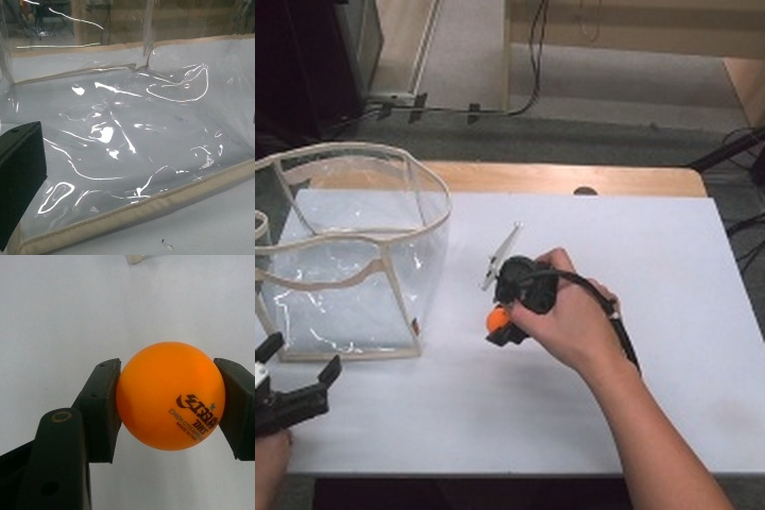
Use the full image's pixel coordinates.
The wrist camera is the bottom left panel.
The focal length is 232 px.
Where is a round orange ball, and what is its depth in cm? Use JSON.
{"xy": [170, 395], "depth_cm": 8.3}
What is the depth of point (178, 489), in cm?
17.8
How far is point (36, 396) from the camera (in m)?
0.195
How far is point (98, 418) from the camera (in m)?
0.077
